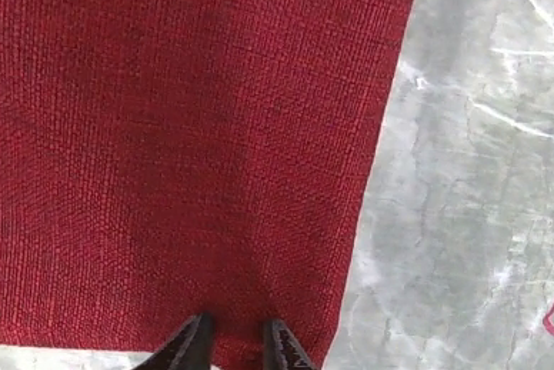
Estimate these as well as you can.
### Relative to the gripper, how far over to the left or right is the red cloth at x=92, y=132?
Left 1.3 in

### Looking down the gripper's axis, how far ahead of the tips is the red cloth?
Approx. 0.8 in

